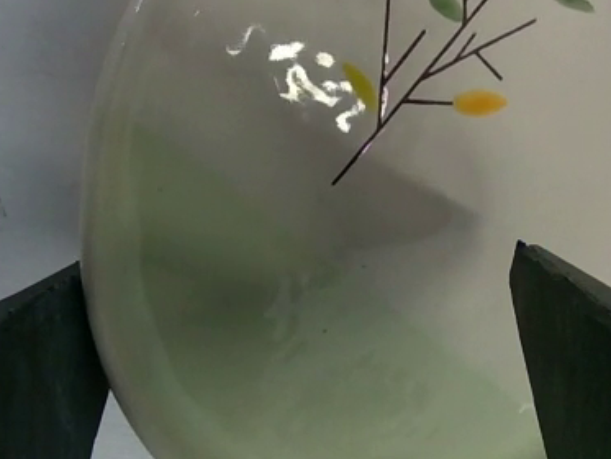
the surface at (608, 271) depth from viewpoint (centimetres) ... 19.7
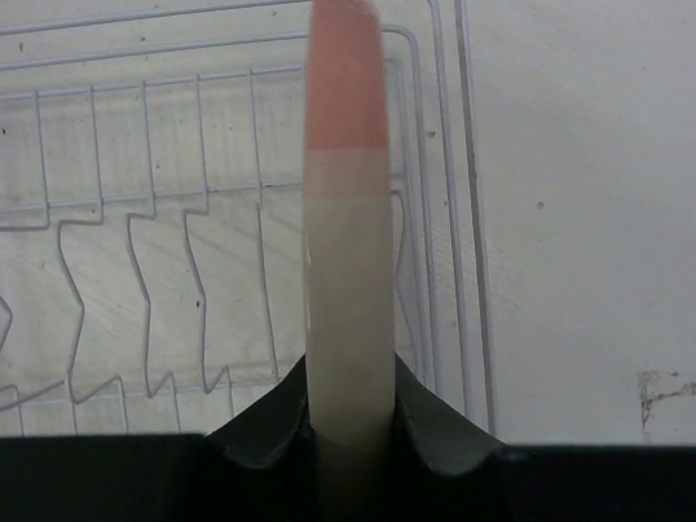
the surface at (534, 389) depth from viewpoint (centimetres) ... 29.6
